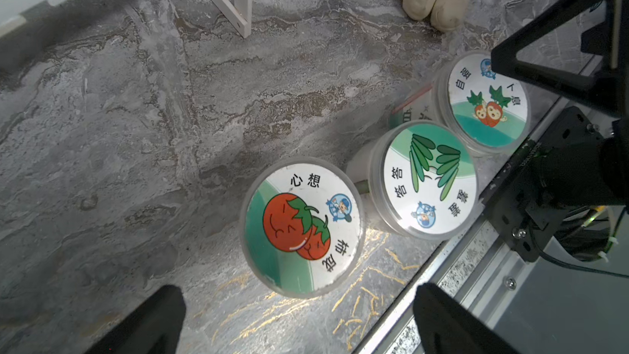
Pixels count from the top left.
The approach-axis offset between the TCP and the round printed disc at (303,225) is 6.3 cm.
